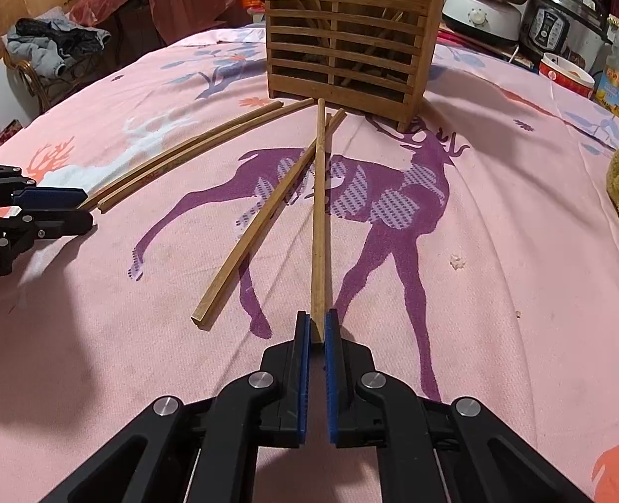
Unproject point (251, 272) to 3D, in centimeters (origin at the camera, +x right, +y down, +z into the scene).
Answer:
(-2.8, 1.0, 14.4)

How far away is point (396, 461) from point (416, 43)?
0.239 m

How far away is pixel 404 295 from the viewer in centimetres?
13.4

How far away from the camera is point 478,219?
0.524 ft

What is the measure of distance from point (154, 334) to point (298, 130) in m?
0.176

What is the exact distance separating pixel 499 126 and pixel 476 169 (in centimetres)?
10.4

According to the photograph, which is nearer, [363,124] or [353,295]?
[353,295]

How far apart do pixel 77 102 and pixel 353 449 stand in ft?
1.793

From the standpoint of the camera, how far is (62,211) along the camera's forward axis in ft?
0.467

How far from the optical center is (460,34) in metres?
0.576

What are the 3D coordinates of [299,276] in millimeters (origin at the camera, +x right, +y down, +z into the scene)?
(-5, 12, 142)

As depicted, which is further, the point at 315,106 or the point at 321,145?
the point at 315,106

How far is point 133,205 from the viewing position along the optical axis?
0.175 metres

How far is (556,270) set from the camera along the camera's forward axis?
0.447 feet

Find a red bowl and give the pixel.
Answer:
[568,73]

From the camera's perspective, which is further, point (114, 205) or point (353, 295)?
point (114, 205)

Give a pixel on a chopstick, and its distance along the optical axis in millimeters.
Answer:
(318,204), 167 millimeters

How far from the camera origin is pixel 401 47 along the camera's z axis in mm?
183

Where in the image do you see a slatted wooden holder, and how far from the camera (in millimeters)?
(353, 46), 204 millimeters

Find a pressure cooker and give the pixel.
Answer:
(560, 21)

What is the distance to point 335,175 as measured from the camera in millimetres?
187
